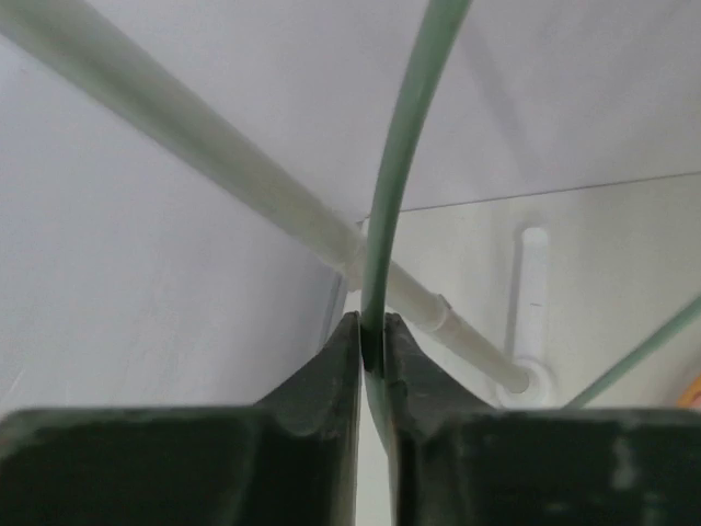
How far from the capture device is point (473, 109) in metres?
0.463

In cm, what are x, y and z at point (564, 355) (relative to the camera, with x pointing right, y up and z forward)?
(22.5, -9.7, 48.0)

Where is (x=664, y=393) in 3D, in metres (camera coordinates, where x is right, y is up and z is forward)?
(0.288, -0.120, 0.412)

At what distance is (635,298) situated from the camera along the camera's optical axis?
0.459 meters

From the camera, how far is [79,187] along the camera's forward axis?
1.621 ft

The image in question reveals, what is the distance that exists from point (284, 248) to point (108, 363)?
28.4cm

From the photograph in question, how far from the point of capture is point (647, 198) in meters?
0.489

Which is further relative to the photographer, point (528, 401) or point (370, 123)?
point (370, 123)

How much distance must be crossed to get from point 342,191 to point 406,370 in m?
0.602

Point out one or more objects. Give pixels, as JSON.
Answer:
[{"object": "green hanger", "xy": [390, 185]}]

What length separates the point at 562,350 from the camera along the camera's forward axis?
483 millimetres

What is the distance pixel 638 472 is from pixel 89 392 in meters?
0.558

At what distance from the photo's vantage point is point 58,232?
0.479 m

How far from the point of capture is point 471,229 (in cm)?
61.5

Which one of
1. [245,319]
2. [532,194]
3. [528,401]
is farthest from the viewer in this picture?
[245,319]

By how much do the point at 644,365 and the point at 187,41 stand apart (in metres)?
0.546

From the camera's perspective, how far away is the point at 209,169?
0.518ft

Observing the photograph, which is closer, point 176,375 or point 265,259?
point 176,375
